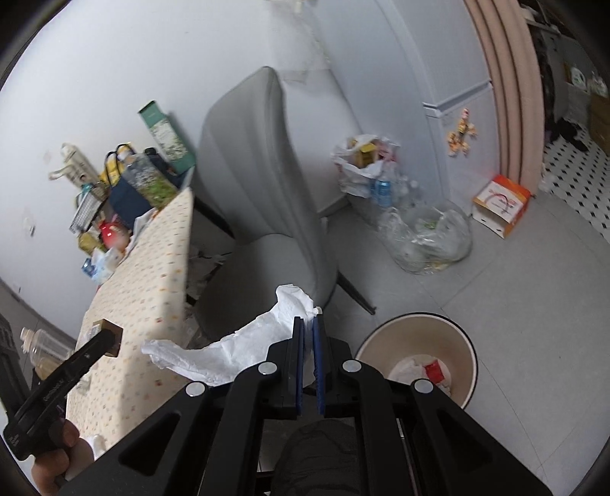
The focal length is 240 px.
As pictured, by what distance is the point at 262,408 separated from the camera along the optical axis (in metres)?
0.062

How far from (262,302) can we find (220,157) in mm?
448

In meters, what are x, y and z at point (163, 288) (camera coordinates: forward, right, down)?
(0.299, -0.209, 0.040)

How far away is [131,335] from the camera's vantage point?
0.265 metres

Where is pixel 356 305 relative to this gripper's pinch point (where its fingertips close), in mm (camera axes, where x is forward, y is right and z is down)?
(833, 215, 148)

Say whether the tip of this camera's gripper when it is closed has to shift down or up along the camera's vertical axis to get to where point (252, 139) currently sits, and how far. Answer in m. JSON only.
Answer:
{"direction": "up", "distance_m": 0.339}

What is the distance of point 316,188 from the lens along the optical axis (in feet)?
3.924

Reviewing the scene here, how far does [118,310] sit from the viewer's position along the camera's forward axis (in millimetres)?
358

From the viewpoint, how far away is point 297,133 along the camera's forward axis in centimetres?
98.2

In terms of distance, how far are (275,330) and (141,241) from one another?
0.603m

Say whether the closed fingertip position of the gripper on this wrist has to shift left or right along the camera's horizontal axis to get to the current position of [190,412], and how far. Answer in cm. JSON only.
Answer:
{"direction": "left", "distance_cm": 3.4}

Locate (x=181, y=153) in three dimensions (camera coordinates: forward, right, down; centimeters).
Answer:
(79.8, -51.3, -44.8)

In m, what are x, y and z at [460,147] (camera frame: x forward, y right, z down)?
(0.625, 0.553, -0.405)

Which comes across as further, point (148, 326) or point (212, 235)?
point (212, 235)

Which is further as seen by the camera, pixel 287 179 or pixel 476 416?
pixel 476 416

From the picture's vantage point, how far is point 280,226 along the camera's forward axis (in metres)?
0.718

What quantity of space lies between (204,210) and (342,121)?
2.564ft

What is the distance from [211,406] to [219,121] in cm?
70.5

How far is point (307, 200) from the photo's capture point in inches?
17.07

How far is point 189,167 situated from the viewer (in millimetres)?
850

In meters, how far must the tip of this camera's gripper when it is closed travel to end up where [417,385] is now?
0.076

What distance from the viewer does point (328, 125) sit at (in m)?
0.996

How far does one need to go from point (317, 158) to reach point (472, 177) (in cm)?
74.3

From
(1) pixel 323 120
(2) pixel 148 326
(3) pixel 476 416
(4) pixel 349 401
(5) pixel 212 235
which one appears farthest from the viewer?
(5) pixel 212 235

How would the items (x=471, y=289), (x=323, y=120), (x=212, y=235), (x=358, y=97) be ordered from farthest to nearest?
1. (x=212, y=235)
2. (x=323, y=120)
3. (x=358, y=97)
4. (x=471, y=289)

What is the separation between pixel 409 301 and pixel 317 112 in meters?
0.930

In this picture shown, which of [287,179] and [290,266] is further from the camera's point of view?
[290,266]
